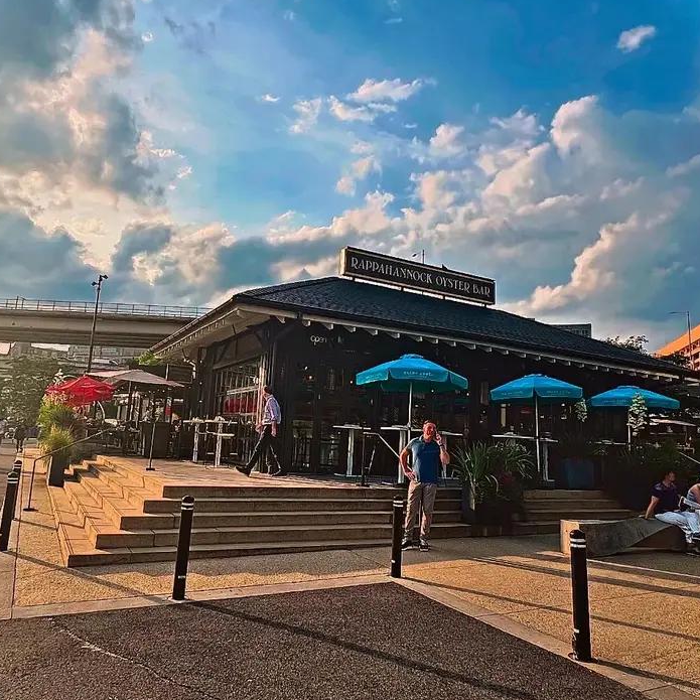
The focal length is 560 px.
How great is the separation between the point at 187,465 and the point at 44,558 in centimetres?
611

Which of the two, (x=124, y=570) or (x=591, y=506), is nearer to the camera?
(x=124, y=570)

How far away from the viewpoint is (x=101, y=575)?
6184 millimetres

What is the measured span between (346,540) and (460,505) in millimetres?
2695

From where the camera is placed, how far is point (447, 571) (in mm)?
7047

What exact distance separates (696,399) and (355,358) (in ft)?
50.7

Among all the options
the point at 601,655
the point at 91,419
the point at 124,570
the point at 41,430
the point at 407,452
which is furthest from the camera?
the point at 91,419

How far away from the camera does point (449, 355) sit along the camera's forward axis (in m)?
14.8

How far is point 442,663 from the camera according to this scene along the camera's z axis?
420cm

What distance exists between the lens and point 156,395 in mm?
19770

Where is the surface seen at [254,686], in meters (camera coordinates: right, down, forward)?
(-0.63, 2.22, 3.68)

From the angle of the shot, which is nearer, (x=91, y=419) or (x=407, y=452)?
(x=407, y=452)

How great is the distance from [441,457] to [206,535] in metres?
3.50

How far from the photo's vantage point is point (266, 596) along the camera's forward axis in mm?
5709

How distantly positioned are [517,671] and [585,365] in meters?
13.9

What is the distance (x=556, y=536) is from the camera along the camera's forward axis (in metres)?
9.97

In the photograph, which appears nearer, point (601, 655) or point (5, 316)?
point (601, 655)

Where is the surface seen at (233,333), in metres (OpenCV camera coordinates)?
(-3.18, -0.44, 15.21)

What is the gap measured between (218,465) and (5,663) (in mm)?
8994

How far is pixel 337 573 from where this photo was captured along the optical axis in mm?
6728

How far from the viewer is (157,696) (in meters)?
3.50

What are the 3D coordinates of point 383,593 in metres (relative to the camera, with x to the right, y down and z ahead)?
(0.35, 2.60, 5.96)

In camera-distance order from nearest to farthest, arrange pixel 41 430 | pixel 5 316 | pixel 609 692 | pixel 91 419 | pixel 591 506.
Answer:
pixel 609 692
pixel 591 506
pixel 41 430
pixel 91 419
pixel 5 316
